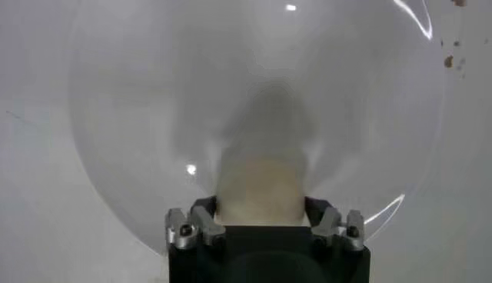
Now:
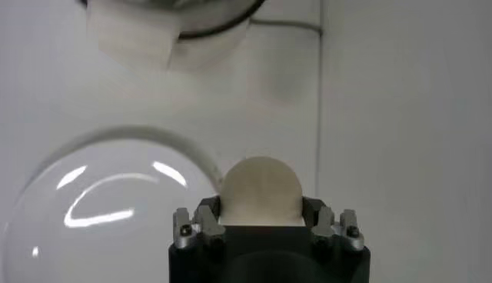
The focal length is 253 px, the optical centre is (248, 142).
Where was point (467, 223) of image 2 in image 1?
out of view
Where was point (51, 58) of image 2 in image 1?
out of view
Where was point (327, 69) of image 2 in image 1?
out of view
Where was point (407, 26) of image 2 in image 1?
out of view
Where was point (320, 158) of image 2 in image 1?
out of view
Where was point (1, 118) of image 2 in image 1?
out of view
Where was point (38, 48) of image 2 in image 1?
out of view
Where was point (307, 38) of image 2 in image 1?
out of view
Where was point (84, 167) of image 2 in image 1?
out of view
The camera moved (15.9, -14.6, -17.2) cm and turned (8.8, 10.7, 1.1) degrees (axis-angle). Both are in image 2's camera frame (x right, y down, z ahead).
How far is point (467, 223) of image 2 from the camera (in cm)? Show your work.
In image 1: out of view, so can't triangulate
Estimated depth ≈ 57.0 cm
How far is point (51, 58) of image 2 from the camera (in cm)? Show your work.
In image 1: out of view, so can't triangulate
Estimated depth ≈ 39.4 cm
